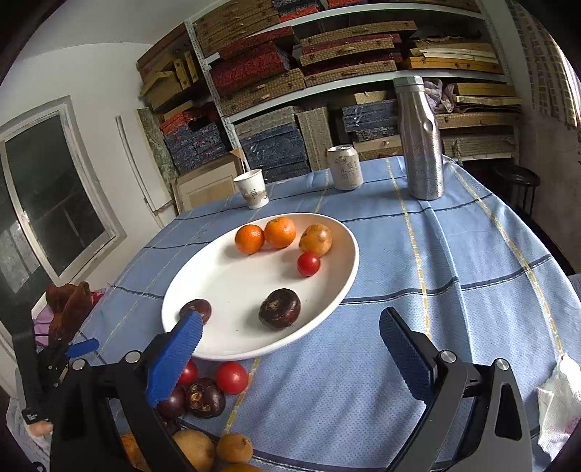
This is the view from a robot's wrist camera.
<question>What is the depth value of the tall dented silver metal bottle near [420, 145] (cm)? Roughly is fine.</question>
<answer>about 29 centimeters</answer>
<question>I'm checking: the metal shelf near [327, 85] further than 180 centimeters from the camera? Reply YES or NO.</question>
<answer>NO</answer>
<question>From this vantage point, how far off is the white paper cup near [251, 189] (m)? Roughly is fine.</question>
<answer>about 0.51 meters</answer>
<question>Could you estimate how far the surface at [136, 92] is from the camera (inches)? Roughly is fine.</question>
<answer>about 45 inches</answer>
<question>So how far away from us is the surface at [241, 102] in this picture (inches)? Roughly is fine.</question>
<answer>about 44 inches</answer>
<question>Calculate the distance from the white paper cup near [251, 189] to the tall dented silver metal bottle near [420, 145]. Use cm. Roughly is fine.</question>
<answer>about 37 centimeters</answer>
